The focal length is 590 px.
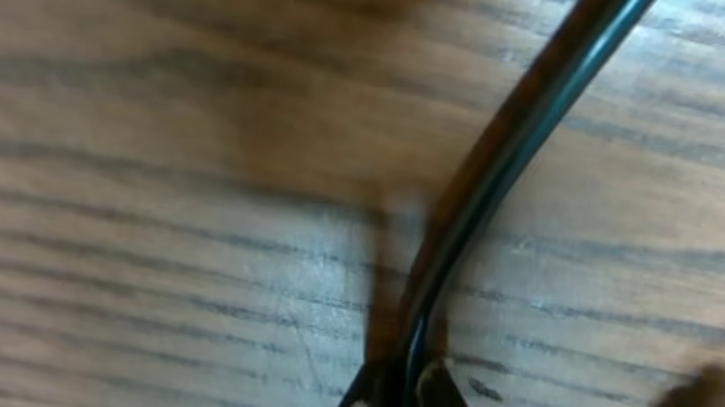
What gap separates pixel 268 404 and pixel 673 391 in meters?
0.068

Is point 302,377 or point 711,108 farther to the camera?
point 302,377

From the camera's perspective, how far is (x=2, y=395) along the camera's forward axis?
11.3 centimetres

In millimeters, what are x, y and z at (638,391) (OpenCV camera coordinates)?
(45, 31, 93)

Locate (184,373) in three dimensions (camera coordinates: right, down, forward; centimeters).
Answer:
(-3.0, 2.9, 10.4)

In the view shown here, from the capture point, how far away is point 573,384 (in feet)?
0.308

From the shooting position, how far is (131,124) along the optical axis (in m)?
0.079

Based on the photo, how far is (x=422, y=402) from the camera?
7.8 cm

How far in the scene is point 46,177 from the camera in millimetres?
85

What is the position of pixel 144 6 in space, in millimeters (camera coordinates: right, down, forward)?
(-25, -23, 70)

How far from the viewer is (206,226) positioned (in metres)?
0.086

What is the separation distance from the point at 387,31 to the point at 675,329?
6.2 cm

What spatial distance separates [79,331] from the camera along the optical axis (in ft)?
0.333

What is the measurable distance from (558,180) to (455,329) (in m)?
0.029

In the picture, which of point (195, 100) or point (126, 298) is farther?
point (126, 298)

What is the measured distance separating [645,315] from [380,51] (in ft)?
0.181

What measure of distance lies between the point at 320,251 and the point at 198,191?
0.019 metres

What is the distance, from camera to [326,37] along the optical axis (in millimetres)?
69

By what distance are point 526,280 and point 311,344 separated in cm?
3.5

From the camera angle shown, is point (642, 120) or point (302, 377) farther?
point (302, 377)

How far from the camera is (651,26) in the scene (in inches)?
2.48
